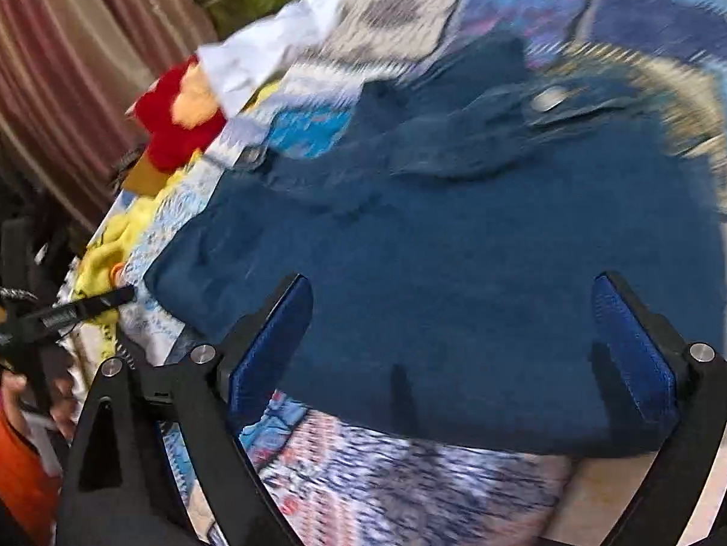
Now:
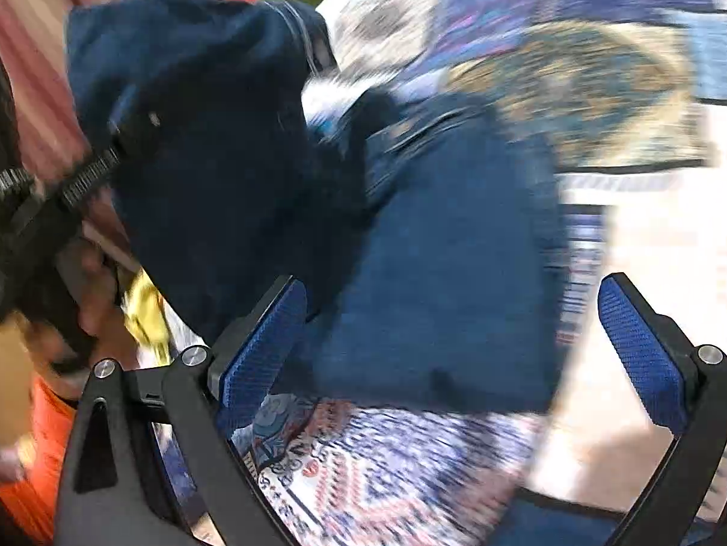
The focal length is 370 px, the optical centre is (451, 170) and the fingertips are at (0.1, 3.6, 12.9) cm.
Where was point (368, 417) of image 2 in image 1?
[359, 454]
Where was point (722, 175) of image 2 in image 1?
out of view
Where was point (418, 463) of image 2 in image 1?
[424, 510]
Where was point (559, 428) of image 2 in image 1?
[586, 479]
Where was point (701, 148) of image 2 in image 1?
out of view
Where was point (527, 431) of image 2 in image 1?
[551, 481]
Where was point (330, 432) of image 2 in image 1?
[312, 466]
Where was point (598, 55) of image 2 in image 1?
[636, 90]
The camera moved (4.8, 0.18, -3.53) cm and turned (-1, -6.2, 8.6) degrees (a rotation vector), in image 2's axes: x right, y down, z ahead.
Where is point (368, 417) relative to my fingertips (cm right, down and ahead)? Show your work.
In image 1: (359, 454)
Lens distortion: too large to triangulate
Depth: about 21.3 cm
Right of the camera: about -5.9 cm
Down from the camera: about 17.3 cm
Offset = (right, down, depth) - fingertips = (-5.9, 17.3, 21.3) - (0.1, 3.6, 12.9) = (-6.0, 13.7, 8.4) cm
Would the fingertips close on that exact spot? no
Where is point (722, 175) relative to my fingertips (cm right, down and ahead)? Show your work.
In image 1: out of view, so can't triangulate
Depth: about 20.4 cm
Right of the camera: about 18.6 cm
Down from the camera: about 0.3 cm
Offset = (right, down, depth) - fingertips = (18.6, 0.3, 20.4) - (0.1, 3.6, 12.9) = (18.5, -3.3, 7.5) cm
Would the fingertips close on that exact spot? no
